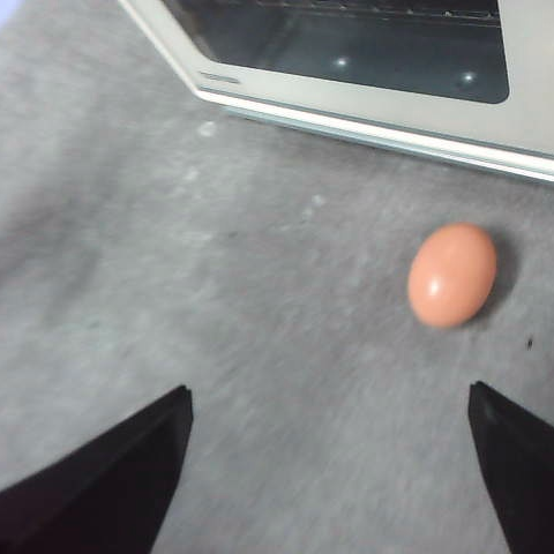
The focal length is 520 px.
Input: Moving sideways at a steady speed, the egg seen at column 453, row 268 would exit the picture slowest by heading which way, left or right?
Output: left
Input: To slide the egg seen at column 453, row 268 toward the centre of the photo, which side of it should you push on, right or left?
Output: right
